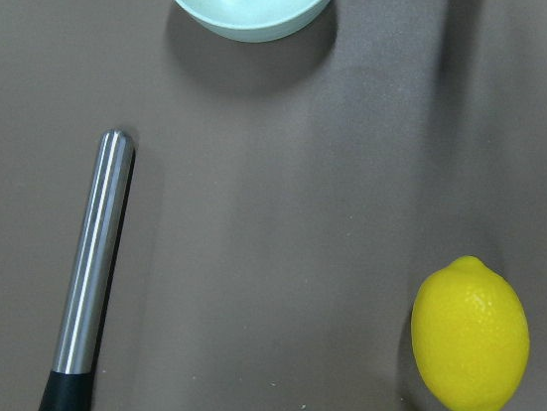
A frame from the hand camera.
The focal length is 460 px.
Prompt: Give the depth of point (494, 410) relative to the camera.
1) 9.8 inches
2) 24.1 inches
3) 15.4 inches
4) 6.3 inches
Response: 1

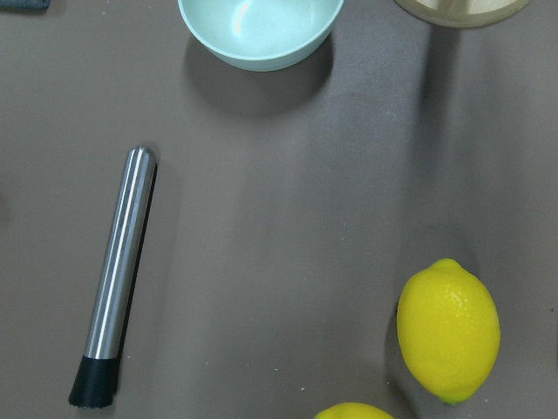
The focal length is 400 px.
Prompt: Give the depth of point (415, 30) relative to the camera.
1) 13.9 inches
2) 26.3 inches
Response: 1

